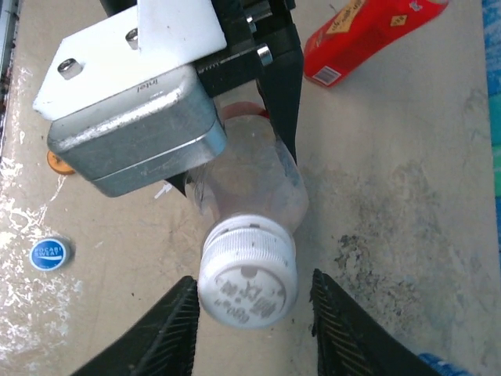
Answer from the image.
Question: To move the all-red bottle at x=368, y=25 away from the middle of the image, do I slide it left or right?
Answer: right

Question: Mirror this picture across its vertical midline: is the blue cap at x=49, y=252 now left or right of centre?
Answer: right

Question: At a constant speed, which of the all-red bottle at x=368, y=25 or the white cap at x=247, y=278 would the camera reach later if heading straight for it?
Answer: the all-red bottle

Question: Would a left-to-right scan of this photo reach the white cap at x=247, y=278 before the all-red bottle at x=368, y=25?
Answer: yes

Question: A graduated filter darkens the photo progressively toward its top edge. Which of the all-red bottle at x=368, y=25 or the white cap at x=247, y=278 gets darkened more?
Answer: the all-red bottle

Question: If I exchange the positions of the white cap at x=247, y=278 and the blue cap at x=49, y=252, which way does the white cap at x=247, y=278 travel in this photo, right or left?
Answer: left

